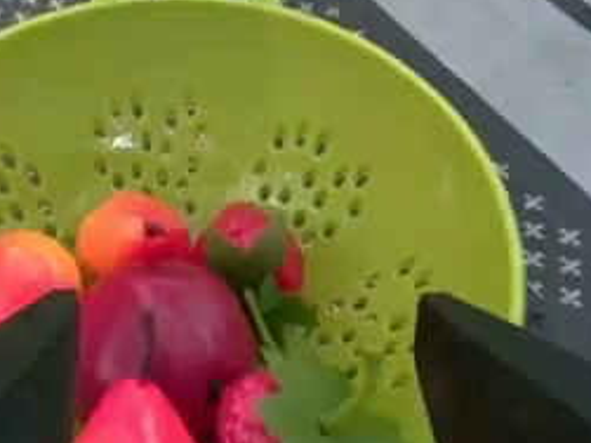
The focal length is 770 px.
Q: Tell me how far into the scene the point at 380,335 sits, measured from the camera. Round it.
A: About 20 cm.
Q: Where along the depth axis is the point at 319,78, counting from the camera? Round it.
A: Its depth is about 21 cm.
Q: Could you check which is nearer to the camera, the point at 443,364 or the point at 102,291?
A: That's the point at 443,364.
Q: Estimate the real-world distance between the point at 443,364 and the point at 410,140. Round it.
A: Estimated: 11 cm.
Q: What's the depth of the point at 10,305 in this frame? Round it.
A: Estimated at 18 cm.
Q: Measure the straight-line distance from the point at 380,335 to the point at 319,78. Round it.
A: approx 7 cm
